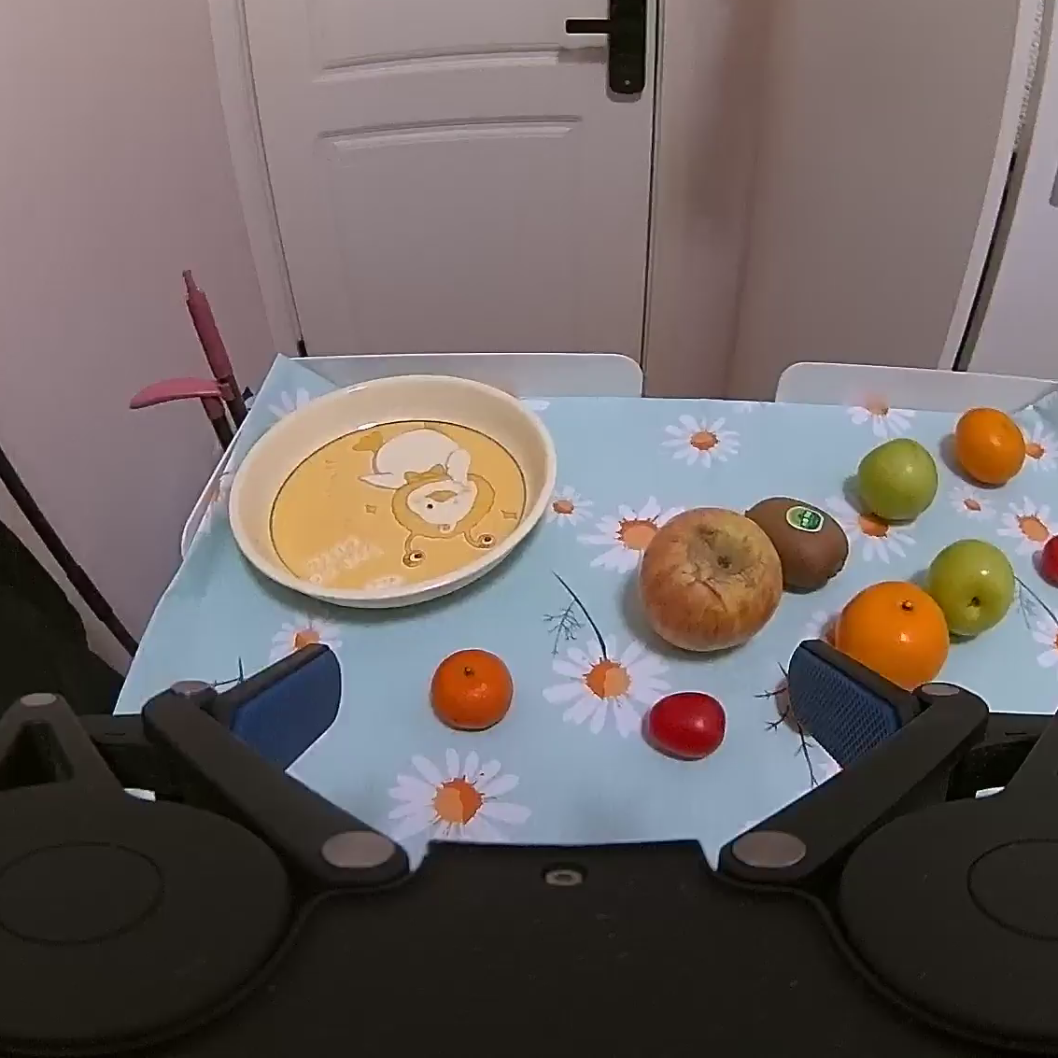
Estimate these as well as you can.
Question: gripper aperture needed for the big brownish apple, in centimeters? Roughly is fine. Don't use digits.
Answer: Seven centimetres.

Question: The table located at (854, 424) or the big brownish apple, which one's closer?
Answer: The big brownish apple.

Question: The table to the kiwi located at (800, 543), how far, in centimeters? Roughly is fine. Don't use digits.
Answer: Eighteen centimetres.

